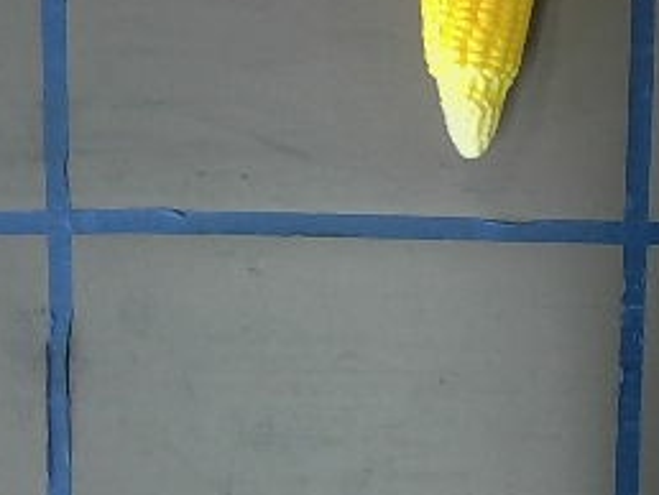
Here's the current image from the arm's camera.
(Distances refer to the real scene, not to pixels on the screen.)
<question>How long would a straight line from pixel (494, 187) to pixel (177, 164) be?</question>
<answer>approx. 132 millimetres</answer>
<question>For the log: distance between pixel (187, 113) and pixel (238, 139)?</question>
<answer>approx. 24 millimetres</answer>
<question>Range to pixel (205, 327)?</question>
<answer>approx. 514 millimetres</answer>
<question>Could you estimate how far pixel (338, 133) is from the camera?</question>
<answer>approx. 493 millimetres</answer>
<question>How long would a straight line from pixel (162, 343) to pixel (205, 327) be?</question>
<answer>approx. 20 millimetres</answer>
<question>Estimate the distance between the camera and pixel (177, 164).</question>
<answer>approx. 506 millimetres</answer>
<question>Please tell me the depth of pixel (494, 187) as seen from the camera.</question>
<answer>approx. 484 millimetres</answer>
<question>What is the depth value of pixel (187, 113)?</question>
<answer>approx. 502 millimetres</answer>
